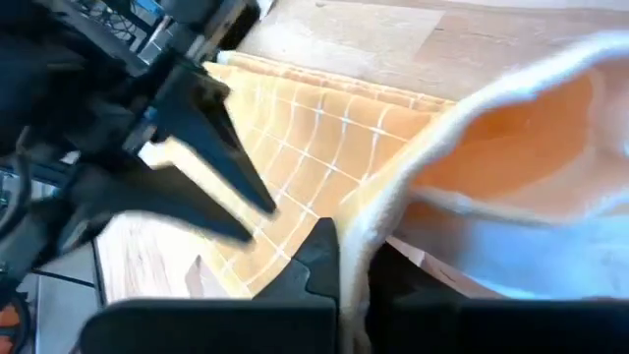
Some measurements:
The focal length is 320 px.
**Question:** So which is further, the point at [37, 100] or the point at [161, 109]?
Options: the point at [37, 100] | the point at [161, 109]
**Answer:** the point at [161, 109]

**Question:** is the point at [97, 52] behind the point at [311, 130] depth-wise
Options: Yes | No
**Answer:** No

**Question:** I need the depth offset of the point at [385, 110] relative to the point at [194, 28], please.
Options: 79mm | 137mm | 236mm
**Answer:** 79mm

